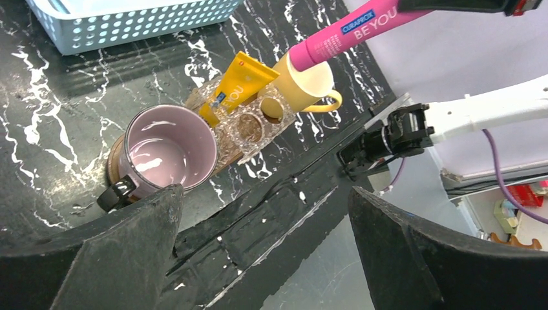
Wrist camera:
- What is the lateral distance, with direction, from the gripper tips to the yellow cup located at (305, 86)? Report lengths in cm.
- Close to 5.0 cm to the right.
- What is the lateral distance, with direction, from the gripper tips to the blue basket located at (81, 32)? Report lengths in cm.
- Close to 20.7 cm to the left.
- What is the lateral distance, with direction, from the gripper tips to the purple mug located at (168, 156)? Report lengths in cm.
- Close to 11.9 cm to the left.
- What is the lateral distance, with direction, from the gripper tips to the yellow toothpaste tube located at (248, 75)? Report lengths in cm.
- Close to 1.8 cm to the left.
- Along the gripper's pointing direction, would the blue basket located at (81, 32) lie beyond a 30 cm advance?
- no
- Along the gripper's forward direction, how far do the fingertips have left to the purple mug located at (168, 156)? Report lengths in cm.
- Roughly 13.4 cm ahead of the tips.
